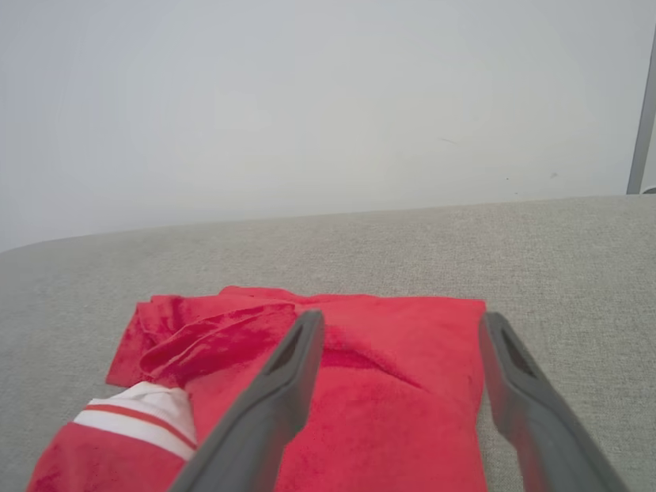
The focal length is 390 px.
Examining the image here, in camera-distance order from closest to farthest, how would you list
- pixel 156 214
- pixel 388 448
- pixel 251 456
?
pixel 251 456 → pixel 388 448 → pixel 156 214

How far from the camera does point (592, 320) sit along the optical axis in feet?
0.723

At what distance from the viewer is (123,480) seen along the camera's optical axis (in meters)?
0.184

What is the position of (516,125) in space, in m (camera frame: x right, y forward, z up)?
(0.251, 0.497, 0.163)

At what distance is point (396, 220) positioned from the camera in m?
0.392

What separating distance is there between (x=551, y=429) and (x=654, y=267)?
0.264 metres

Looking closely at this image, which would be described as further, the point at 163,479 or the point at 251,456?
the point at 163,479

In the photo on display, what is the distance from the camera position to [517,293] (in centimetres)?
25.6

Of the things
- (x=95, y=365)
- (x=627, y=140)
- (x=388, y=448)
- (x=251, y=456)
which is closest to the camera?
(x=251, y=456)

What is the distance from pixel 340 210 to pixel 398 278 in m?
0.362

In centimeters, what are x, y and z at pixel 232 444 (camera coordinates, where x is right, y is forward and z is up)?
(-1.6, 7.0, -3.4)

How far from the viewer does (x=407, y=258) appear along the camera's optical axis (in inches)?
12.68

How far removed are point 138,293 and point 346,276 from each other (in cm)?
20.1

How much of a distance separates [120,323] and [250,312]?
0.589ft

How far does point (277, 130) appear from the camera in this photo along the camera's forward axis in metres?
0.614

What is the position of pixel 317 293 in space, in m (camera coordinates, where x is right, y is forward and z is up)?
(-0.007, 0.309, -0.037)

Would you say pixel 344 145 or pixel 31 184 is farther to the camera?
pixel 31 184

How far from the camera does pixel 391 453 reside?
15.4 centimetres

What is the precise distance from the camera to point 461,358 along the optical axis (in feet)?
0.633

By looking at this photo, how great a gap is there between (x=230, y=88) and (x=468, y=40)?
1.113 feet

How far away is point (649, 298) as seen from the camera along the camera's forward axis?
0.223 m

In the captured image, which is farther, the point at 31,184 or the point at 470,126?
the point at 31,184
